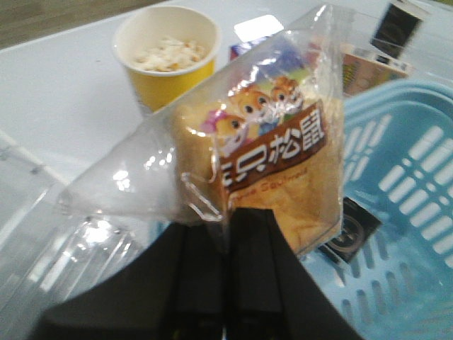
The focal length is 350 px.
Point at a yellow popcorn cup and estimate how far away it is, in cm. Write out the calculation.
Pixel: (154, 23)
Edges: (128, 74), (209, 19)
Apparent size = √((209 - 128)² + (74 - 19)²) = 98 px
Real size ≈ 11.8 cm
Depth = focal length × real size / apparent size = 350 × 11.8 / 98 = 42.1 cm
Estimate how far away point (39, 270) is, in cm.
43.1
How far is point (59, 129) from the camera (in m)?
0.551
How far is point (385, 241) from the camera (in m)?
0.442
